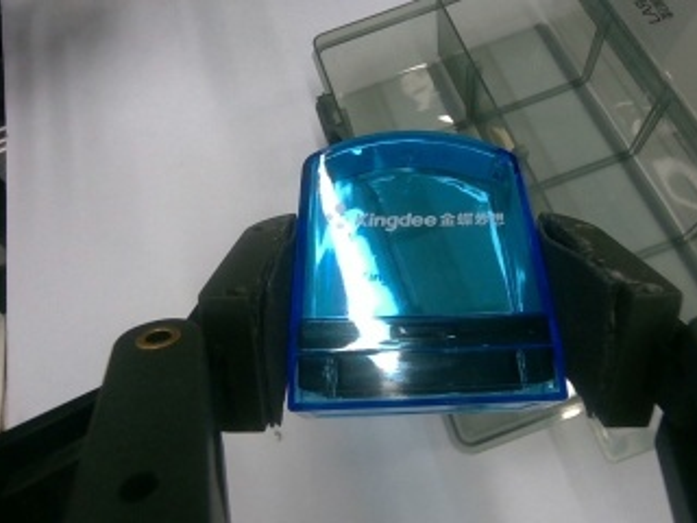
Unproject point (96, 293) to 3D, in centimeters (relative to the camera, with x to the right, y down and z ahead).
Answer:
(-13.0, 1.6, 25.4)

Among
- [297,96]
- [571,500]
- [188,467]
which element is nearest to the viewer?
[188,467]

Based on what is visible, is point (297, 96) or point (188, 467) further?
point (297, 96)

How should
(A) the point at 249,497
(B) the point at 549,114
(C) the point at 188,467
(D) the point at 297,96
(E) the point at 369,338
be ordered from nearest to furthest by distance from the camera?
(C) the point at 188,467, (E) the point at 369,338, (A) the point at 249,497, (B) the point at 549,114, (D) the point at 297,96

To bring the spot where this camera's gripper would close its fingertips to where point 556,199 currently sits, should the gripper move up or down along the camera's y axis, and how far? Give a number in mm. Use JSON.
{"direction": "up", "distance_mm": 36}

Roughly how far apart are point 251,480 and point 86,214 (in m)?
0.175

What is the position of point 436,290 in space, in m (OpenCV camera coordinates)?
(0.016, 0.005, 0.085)

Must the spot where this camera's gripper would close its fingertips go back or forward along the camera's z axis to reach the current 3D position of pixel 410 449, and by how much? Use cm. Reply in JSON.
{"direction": "forward", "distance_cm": 8.2}

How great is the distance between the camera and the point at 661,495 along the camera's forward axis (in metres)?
0.168

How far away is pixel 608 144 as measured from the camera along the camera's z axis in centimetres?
22.2

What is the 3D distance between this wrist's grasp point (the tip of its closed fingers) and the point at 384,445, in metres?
0.110

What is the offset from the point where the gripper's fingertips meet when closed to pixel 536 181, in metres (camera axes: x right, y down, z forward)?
(0.075, -0.045, 0.112)

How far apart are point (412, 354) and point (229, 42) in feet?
0.930

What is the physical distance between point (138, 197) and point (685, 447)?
10.71 inches

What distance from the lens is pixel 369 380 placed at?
82 mm

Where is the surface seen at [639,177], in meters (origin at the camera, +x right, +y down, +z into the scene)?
(0.137, -0.040, 0.213)

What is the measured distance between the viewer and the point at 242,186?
0.851 ft

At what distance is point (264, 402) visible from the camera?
78mm

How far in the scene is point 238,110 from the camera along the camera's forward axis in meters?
0.280

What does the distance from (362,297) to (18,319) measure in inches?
9.67

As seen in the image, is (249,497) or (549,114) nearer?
(249,497)

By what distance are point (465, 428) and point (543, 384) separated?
4.80 inches

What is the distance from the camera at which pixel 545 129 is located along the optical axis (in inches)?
9.16

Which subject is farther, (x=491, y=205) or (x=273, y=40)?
(x=273, y=40)

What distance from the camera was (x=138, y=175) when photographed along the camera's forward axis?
0.910ft

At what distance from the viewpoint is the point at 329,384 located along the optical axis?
0.083 meters

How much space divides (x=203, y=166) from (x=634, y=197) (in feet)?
0.731
